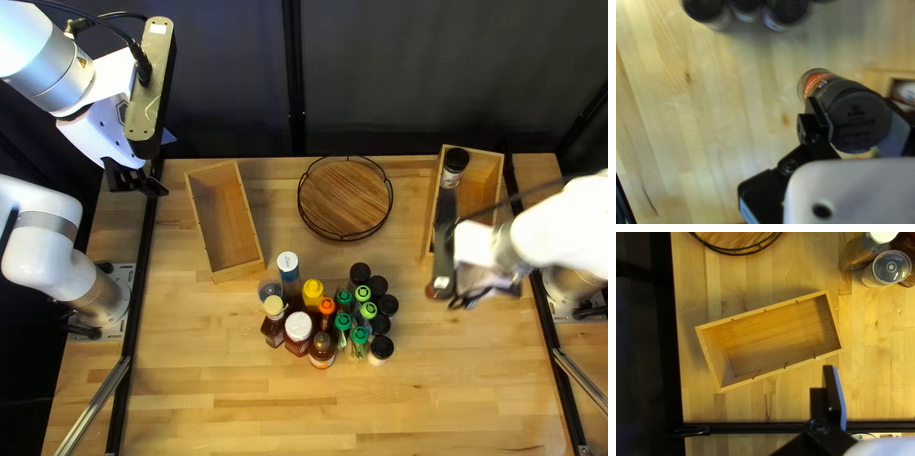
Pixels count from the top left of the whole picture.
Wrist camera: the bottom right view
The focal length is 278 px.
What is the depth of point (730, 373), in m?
0.59
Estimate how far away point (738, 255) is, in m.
0.58
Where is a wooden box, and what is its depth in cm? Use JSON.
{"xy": [769, 335], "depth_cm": 60.0}
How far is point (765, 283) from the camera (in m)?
0.60
